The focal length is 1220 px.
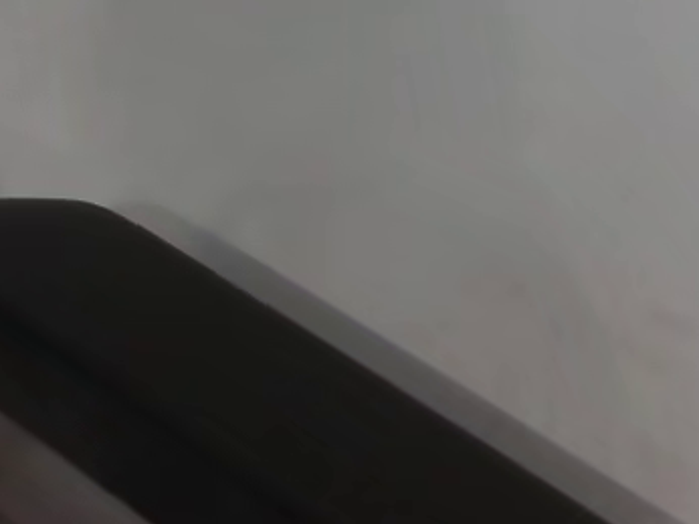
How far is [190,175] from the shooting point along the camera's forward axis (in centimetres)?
30.4

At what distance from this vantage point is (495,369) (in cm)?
26.6

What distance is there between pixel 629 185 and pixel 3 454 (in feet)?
0.513

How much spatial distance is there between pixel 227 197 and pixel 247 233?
11 mm

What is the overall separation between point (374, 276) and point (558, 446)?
57 mm

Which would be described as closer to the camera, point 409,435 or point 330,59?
point 409,435

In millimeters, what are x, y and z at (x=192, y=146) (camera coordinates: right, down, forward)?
(-39, -29, 306)

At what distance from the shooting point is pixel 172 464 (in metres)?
0.201

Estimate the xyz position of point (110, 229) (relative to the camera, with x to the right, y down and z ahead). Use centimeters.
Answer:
(-5.2, -0.7, 27.0)

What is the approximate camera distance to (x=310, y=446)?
210 mm

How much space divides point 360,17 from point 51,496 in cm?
13.6

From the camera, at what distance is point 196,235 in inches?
11.76

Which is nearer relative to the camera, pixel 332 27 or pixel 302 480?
pixel 302 480

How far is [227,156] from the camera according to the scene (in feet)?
0.991

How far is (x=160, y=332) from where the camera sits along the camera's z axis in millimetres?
230

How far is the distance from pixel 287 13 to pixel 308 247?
0.063 m

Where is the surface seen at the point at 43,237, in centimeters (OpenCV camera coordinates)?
(-6.2, -0.5, 25.3)

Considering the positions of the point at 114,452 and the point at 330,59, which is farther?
the point at 330,59

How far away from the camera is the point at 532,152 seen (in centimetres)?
27.7

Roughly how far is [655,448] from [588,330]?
1.12 inches

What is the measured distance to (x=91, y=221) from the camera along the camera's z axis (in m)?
0.272
